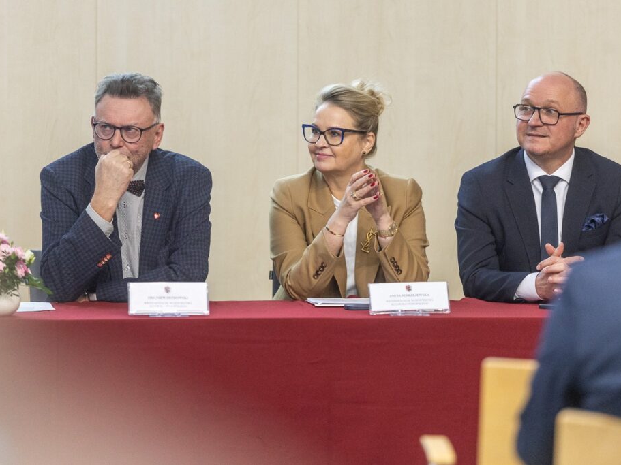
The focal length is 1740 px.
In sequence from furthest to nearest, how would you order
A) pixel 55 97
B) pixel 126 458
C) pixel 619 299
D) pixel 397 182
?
1. pixel 55 97
2. pixel 397 182
3. pixel 126 458
4. pixel 619 299

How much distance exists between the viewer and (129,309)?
15.7 ft

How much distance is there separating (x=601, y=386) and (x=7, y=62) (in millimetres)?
7219

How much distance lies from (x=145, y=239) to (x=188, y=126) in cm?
290

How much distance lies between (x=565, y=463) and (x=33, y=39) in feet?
23.1

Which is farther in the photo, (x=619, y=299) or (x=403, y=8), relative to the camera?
(x=403, y=8)

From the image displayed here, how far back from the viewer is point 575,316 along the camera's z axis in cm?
210

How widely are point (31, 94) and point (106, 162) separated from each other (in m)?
3.11

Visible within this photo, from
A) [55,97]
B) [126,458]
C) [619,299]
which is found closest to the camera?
[619,299]

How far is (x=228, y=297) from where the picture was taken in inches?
369

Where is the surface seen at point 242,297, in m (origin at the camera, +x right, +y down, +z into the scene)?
(-0.37, 0.35, 9.39)

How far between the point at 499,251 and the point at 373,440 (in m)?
2.17

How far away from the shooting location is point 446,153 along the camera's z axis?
30.8 ft

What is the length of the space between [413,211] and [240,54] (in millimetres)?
2669

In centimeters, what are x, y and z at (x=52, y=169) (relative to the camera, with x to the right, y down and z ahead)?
(-93, -23, 627)

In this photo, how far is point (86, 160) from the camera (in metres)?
6.39

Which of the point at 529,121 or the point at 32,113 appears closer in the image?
the point at 529,121

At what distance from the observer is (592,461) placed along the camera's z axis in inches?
87.5

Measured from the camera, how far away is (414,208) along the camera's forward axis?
22.1 ft

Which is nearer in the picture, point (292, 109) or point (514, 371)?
point (514, 371)

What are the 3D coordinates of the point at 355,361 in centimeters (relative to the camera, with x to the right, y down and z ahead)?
(12, 35, 472)

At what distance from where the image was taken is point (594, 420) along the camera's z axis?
7.01 feet

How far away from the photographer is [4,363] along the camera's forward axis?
450cm
